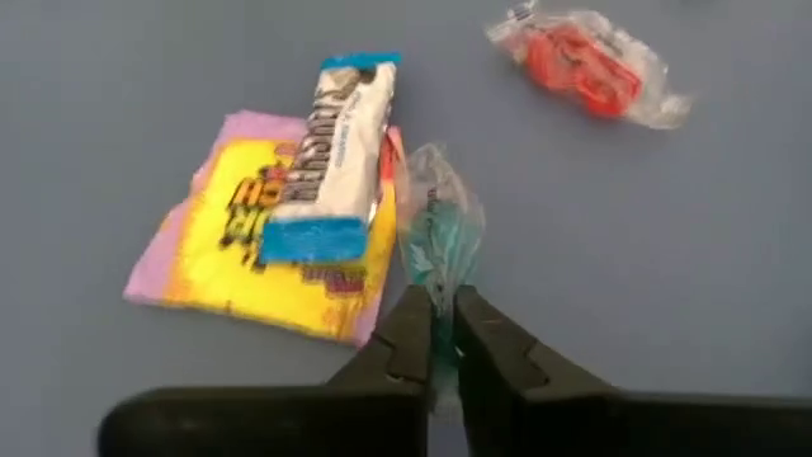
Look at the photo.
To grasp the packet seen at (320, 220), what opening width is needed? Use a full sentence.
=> Edge to edge, the packet seen at (320, 220) spans 0.03 metres.
